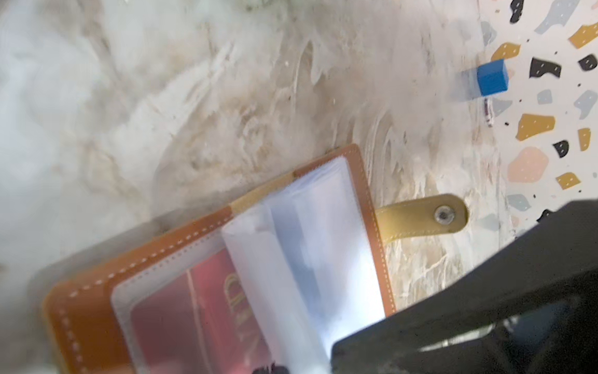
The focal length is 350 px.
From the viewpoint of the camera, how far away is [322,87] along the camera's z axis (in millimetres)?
185

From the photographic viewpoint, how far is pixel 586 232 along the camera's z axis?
0.310ft

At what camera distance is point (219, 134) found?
0.126 m

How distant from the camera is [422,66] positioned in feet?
1.045

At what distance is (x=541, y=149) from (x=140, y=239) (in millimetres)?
691

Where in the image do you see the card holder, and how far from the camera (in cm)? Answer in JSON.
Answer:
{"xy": [90, 328], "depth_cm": 8.2}

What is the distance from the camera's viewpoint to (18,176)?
0.250 feet

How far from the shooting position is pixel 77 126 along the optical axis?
3.44 inches

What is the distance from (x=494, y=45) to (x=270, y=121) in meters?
0.614

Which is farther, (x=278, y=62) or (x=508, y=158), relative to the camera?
(x=508, y=158)

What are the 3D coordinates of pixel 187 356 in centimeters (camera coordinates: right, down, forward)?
(-3.3, 4.7, 10.1)

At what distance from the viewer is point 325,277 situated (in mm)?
151

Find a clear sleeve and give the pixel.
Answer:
(278, 275)

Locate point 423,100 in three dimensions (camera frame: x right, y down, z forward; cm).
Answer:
(10.6, -7.0, 31.2)

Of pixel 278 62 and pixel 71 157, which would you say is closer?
pixel 71 157

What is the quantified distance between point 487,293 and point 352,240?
0.086 meters

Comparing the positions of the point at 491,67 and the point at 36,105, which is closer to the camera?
the point at 36,105

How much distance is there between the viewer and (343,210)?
0.564 feet

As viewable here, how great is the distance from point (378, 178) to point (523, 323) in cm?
12.5
